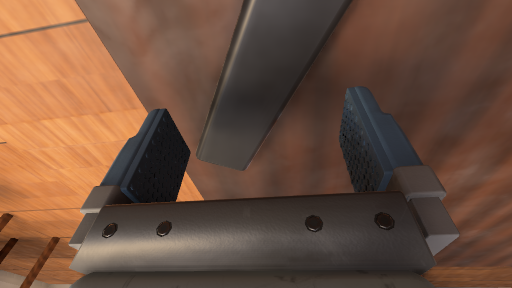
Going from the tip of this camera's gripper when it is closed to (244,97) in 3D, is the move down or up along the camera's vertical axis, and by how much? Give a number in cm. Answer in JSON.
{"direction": "up", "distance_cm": 1.9}

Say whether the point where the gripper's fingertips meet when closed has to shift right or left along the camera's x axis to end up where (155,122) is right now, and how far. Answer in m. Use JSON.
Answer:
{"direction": "left", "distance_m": 0.052}

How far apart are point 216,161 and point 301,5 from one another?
0.135 metres

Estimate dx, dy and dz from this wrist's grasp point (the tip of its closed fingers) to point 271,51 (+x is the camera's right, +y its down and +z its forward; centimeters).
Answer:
(0.8, -4.0, -0.5)

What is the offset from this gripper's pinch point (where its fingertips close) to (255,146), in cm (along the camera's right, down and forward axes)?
(-0.1, 1.3, 5.2)

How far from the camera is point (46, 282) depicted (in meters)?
2.770

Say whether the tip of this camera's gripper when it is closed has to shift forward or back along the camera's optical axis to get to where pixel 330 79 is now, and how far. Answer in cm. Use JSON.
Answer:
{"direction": "forward", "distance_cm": 2.3}

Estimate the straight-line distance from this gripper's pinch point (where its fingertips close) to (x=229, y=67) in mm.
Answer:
38

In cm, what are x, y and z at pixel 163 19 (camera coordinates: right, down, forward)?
(-5.3, -7.2, 13.0)

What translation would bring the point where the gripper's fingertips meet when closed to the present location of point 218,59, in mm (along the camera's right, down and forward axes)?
(-25, -44, 15)

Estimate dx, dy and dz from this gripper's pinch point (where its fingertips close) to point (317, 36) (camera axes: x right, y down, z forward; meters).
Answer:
(0.032, -0.046, -0.012)

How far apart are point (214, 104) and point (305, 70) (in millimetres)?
64

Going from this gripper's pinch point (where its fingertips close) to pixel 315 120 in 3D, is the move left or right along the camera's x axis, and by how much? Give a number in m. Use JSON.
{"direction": "right", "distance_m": 0.047}

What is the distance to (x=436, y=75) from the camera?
14.8 cm

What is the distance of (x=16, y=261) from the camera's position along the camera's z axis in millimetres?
2114

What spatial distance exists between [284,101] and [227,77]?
0.040m

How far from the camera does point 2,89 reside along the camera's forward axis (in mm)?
683

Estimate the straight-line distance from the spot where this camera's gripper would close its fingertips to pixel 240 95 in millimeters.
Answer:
29

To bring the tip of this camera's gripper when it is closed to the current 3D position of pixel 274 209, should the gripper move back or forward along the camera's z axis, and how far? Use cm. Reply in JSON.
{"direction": "back", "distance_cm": 6.6}

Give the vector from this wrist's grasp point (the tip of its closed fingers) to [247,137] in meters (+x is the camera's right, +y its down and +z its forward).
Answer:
(-0.007, 0.006, 0.045)
